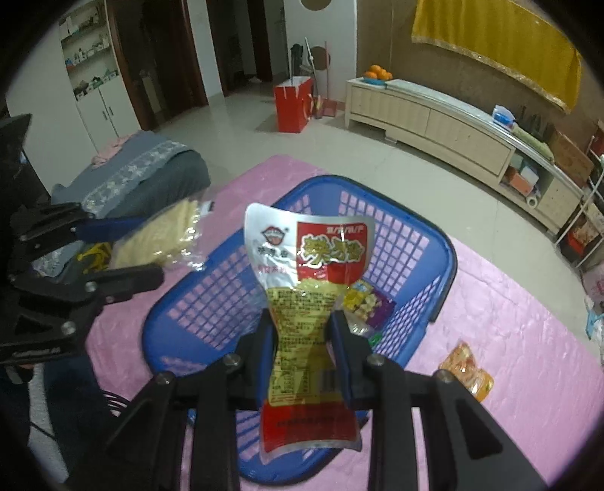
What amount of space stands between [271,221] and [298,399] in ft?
0.319

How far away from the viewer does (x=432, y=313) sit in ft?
0.496

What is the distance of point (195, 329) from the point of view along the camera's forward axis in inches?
8.45

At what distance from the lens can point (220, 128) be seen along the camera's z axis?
1.687 m

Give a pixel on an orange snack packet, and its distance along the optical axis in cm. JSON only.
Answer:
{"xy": [468, 370], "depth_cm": 21.7}

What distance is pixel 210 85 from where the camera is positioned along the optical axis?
209.2cm

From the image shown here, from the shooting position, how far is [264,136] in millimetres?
1497

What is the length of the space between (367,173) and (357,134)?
47.4 cm

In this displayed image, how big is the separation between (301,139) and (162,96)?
2948mm

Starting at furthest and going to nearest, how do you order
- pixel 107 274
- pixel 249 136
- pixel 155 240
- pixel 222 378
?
pixel 249 136
pixel 155 240
pixel 107 274
pixel 222 378

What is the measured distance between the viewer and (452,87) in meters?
1.018

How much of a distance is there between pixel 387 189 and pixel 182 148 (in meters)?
0.953

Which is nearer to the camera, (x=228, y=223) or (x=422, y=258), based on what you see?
(x=422, y=258)

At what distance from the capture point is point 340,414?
0.290 ft

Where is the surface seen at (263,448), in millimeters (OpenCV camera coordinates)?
(-18, 85, 75)

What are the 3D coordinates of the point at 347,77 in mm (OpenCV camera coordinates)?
(364, -1476, 1471)

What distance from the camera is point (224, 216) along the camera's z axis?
0.401 metres

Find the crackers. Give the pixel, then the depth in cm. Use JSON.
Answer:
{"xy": [151, 242], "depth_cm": 12.4}
